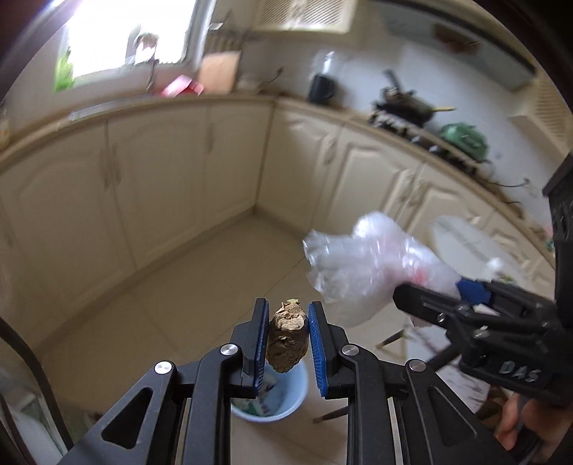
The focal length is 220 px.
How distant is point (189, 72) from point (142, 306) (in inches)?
51.47

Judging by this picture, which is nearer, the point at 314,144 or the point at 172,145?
the point at 172,145

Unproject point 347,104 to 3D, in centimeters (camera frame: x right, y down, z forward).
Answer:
(41.6, -101.9, 129.4)

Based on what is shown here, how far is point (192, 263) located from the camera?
1.08 meters

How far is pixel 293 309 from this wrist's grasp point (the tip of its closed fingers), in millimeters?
16

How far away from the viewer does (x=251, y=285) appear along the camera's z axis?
1.07m

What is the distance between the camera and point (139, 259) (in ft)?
2.81

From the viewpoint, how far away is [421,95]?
99.1cm

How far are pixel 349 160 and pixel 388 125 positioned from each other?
33.8 centimetres

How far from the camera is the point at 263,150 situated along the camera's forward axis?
120.0cm

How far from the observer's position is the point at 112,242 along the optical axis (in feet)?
2.23

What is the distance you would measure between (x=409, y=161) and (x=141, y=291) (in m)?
1.35

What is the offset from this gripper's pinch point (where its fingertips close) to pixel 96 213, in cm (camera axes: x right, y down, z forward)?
(-65.8, -16.5, 43.1)

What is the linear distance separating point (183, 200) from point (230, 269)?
1.366ft

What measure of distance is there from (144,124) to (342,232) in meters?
1.09

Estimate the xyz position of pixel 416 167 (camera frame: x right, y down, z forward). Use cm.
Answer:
(57.3, -36.7, 83.4)

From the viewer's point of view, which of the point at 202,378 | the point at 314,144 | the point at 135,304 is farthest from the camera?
the point at 314,144

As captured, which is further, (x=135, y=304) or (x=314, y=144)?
(x=314, y=144)

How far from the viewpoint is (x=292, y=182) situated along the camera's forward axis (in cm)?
125.1

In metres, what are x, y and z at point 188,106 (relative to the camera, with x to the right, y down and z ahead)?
(-0.372, -0.542, 0.662)

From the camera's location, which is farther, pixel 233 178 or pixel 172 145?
pixel 233 178

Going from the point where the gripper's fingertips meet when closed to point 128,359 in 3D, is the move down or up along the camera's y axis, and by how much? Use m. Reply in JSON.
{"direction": "down", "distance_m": 0.382}

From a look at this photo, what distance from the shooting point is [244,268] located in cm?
114.0

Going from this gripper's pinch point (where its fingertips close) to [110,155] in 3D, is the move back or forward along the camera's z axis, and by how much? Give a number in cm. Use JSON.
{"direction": "forward", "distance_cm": 37.7}

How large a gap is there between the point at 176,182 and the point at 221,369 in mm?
943

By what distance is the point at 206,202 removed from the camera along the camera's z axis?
3.504 feet

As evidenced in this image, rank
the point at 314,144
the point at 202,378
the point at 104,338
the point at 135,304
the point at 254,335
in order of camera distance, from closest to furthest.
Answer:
1. the point at 202,378
2. the point at 254,335
3. the point at 104,338
4. the point at 135,304
5. the point at 314,144
